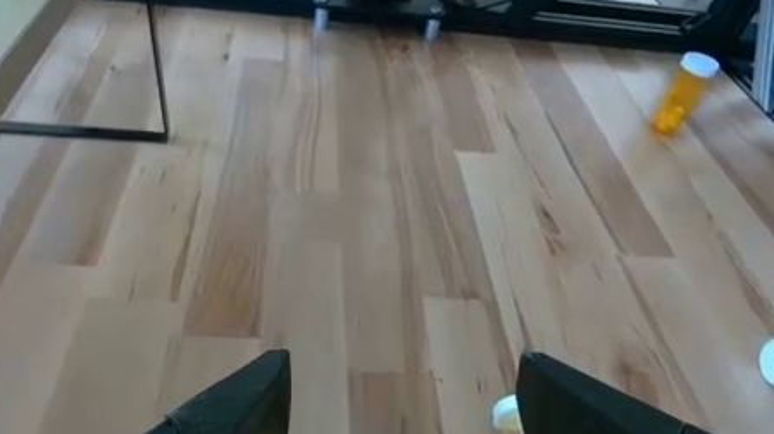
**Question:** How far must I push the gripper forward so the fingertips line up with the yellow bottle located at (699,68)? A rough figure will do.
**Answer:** about 36 cm

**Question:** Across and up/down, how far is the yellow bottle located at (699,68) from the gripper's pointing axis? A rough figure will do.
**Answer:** 25 cm right; 7 cm up

